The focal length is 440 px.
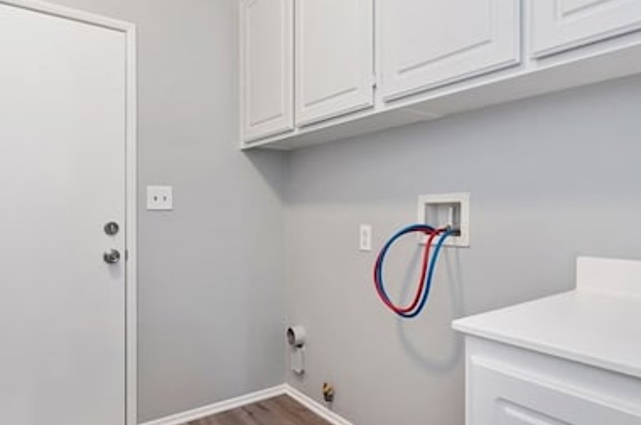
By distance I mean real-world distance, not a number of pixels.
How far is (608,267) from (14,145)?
2.22 metres

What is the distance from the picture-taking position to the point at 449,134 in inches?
64.6

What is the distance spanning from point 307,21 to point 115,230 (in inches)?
50.7

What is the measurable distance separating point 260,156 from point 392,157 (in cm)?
93

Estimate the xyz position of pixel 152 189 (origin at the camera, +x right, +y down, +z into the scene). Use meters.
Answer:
(-0.81, -0.11, 2.22)

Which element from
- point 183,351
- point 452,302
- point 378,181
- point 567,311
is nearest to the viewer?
point 567,311

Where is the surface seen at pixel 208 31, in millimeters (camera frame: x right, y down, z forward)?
(-580, -953, 2373)

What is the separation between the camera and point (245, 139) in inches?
95.0

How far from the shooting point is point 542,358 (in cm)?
82

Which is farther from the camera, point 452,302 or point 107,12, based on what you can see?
point 107,12

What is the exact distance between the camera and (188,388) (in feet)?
7.60

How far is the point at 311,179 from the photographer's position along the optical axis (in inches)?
95.0

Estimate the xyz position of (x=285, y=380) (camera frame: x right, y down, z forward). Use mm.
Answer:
(-195, 989, 2617)

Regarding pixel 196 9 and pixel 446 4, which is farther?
pixel 196 9

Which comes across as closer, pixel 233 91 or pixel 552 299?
pixel 552 299

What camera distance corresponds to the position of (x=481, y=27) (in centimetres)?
118

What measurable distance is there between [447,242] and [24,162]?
176 centimetres

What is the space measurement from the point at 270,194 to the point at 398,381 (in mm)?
1261

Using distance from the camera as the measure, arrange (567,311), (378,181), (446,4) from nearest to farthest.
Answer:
(567,311), (446,4), (378,181)

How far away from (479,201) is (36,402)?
2004mm

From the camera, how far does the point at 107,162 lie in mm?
2106

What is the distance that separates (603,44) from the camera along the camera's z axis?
3.15 feet

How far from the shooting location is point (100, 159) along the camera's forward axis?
2.09 m
